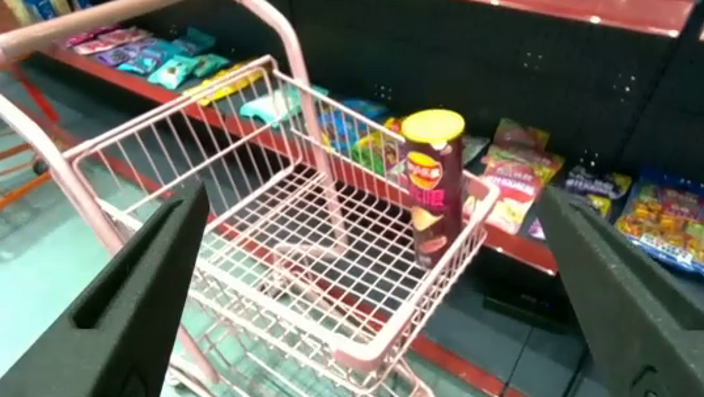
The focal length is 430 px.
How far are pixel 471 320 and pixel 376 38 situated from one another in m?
0.75

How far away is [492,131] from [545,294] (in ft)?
1.44

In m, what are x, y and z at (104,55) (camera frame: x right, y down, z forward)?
(-0.785, -0.451, 1.346)

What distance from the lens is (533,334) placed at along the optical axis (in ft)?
3.43

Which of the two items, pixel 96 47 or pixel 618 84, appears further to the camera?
pixel 96 47

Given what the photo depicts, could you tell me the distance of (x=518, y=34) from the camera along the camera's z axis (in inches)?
33.99

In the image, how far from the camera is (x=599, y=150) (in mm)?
899

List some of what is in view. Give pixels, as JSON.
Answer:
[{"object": "cart", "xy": [253, 237]}]

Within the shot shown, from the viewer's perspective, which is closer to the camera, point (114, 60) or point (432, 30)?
point (432, 30)

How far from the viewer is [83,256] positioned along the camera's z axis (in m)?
1.38

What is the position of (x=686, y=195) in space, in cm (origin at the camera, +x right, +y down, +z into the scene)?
(62.4, -0.4, 79.1)

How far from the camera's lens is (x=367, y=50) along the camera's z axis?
1.08m

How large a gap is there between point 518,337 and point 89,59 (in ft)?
4.93

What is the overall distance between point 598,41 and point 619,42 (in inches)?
1.33

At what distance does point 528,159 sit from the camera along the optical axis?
0.91 m

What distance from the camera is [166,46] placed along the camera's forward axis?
4.400ft

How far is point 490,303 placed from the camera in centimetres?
108.4

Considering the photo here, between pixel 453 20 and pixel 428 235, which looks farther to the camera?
pixel 453 20
